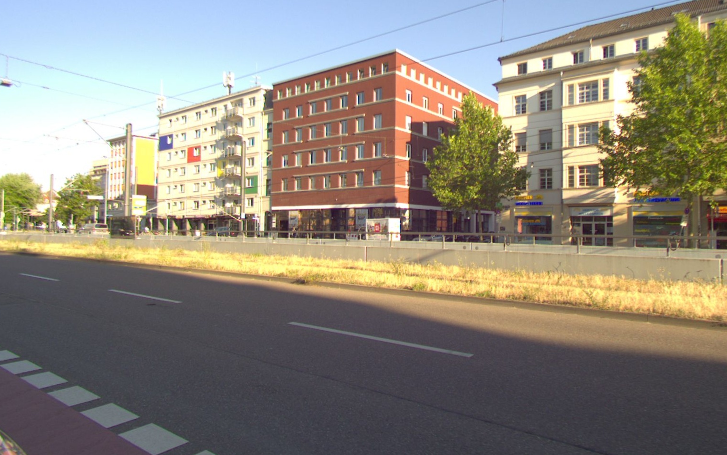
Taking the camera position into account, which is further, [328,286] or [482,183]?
[482,183]

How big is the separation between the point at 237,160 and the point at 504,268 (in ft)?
206

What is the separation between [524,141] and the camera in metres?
42.4

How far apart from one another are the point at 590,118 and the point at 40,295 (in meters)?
38.8

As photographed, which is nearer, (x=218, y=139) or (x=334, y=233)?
(x=334, y=233)

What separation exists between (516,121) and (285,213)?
106 ft

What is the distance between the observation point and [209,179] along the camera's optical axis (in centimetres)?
7461

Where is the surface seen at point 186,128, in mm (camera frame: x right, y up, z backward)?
(-29112, 15938, -79167)

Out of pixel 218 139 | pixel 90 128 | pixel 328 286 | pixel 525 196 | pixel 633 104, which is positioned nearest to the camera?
pixel 328 286

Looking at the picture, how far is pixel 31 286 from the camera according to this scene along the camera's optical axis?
11.9 meters

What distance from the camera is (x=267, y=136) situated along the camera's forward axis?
217ft

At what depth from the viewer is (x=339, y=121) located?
56.8 meters

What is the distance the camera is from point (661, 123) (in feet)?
91.4

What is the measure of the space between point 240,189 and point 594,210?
4805 cm

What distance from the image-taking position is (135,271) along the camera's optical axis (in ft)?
49.9

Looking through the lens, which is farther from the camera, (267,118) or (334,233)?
(267,118)

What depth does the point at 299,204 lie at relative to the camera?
61163mm

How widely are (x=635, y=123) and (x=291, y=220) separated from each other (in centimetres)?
4234

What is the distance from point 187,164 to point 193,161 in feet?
6.84

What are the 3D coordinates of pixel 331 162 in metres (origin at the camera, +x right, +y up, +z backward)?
(-3.87, 7.61, -57.53)

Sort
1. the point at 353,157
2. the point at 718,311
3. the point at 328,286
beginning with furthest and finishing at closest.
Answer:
the point at 353,157
the point at 328,286
the point at 718,311

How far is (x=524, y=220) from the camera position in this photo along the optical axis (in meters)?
48.3

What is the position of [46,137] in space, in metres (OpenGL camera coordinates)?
(-15.91, 4.44, -24.47)
